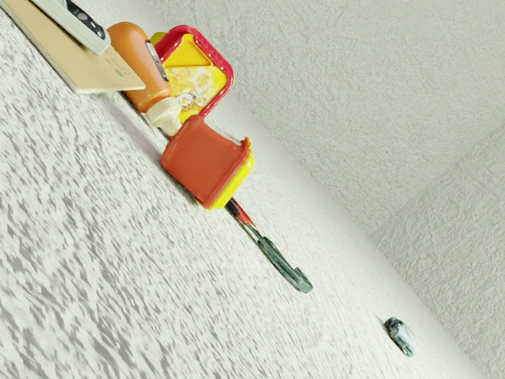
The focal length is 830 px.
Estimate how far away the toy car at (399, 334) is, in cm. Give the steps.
Endpoints: (388, 319), (414, 353)
True size ≈ 7.3 cm
Apparent size = √((414 - 388)² + (353 - 319)²) = 43 px
Distance from the camera = focal length × true size / apparent size = 830 × 7.3 / 43 = 140.9 cm
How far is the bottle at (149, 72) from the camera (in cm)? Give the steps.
Endpoints: (116, 23), (169, 137)
True size ≈ 14.8 cm
Apparent size = √((169 - 116)² + (137 - 23)²) = 126 px
Distance from the camera = focal length × true size / apparent size = 830 × 14.8 / 126 = 97.5 cm
